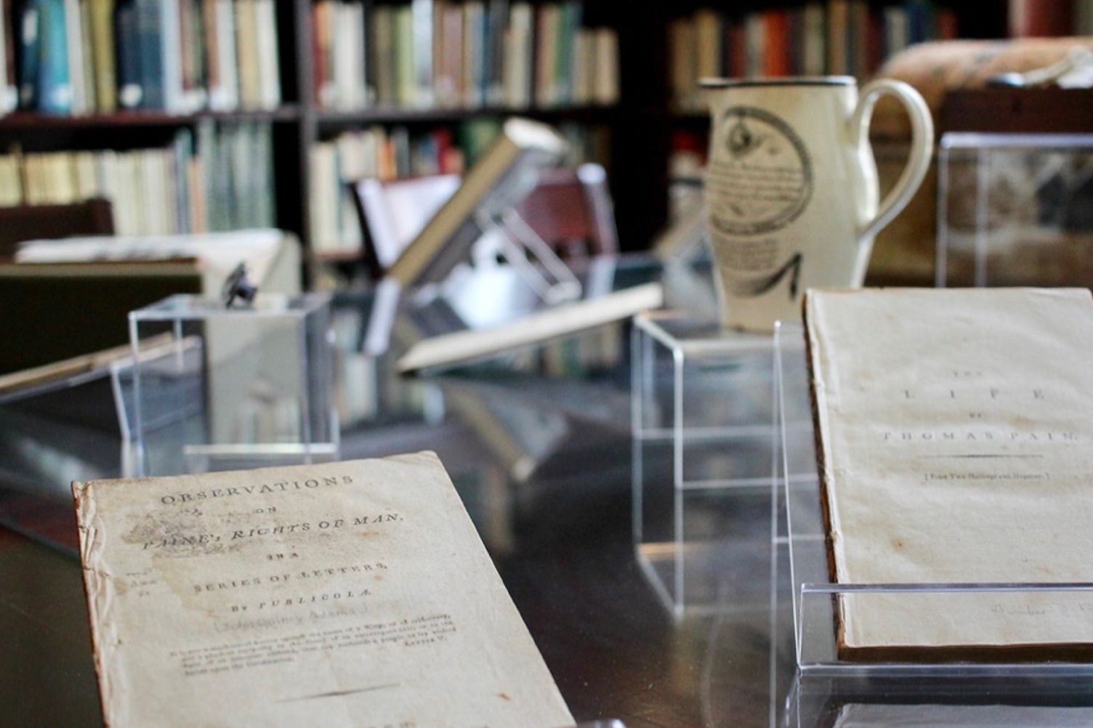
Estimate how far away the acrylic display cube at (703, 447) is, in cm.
98.8
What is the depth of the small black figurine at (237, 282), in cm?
108.0
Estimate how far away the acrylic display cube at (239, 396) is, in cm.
106.1
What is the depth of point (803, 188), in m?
0.969
